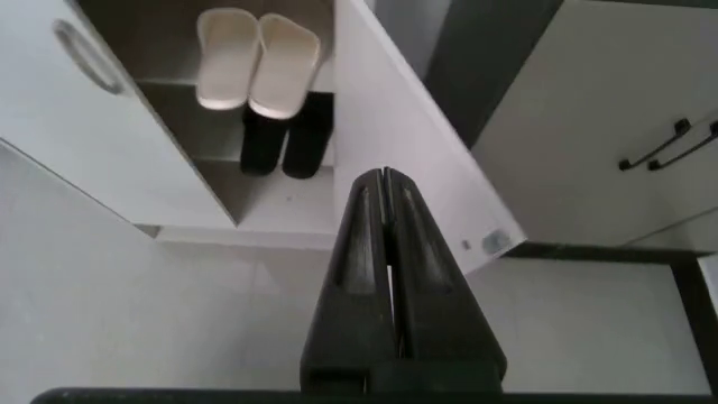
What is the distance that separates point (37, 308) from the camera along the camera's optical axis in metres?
1.023

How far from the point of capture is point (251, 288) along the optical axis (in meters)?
1.060

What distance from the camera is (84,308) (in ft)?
3.362

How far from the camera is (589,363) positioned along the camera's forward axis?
3.418ft

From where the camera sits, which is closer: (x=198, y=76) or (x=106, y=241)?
(x=198, y=76)

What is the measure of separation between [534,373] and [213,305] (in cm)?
93.1

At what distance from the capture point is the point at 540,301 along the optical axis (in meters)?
1.095

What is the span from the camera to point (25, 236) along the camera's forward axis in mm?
1104

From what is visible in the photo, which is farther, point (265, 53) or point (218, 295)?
point (218, 295)

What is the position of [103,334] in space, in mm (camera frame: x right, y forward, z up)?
(-691, 1001, -372)

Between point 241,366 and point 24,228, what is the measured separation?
79.9 cm

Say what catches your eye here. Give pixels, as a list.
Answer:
- door (415,146)

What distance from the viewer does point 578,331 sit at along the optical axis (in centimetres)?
106.9

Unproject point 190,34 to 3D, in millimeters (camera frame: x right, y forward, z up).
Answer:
(-284, 629, 286)

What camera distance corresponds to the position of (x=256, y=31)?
1.907ft

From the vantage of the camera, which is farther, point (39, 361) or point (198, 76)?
point (39, 361)

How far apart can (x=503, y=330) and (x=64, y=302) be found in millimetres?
1256

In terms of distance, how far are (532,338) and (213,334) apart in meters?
0.912
